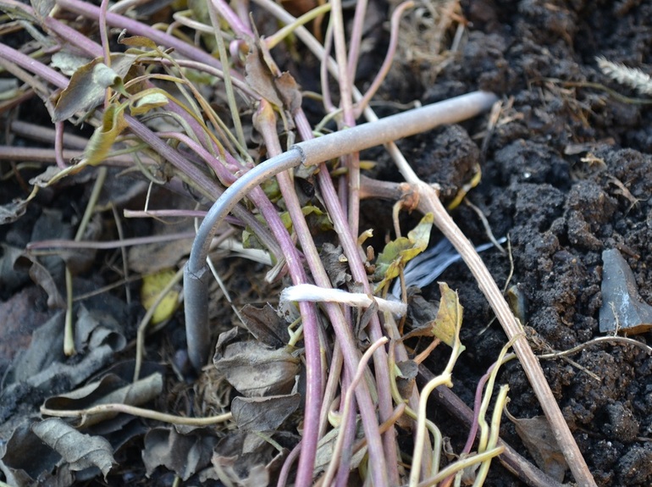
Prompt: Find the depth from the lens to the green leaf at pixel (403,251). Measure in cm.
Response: From the lens, the green leaf at pixel (403,251) is about 40.4 centimetres away.

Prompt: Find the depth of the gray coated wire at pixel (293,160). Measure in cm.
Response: From the lens, the gray coated wire at pixel (293,160) is about 39.4 centimetres away.

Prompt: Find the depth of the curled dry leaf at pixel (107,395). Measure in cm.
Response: From the lens, the curled dry leaf at pixel (107,395) is about 43.4 centimetres away.

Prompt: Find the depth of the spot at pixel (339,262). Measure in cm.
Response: From the lens, the spot at pixel (339,262) is about 39.7 centimetres away.

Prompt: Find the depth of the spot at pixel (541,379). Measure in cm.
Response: From the lens, the spot at pixel (541,379) is about 38.9 centimetres away.

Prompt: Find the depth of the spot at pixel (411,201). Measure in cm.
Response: From the lens, the spot at pixel (411,201) is about 43.6 centimetres away.

